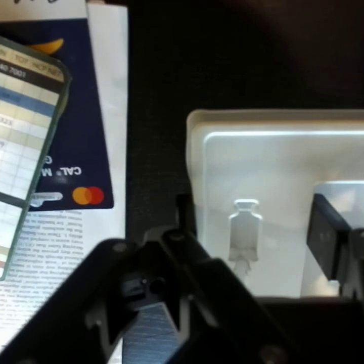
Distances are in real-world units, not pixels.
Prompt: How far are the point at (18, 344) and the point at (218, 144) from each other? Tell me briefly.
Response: Around 9.7 cm.

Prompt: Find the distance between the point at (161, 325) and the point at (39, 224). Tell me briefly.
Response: Best guess: 10.9 cm.

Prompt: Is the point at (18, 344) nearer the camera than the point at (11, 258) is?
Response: Yes.

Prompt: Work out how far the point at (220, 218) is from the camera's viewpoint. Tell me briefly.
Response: I'd estimate 16.1 cm.

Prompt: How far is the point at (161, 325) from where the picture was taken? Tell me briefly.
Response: Roughly 25.9 cm.

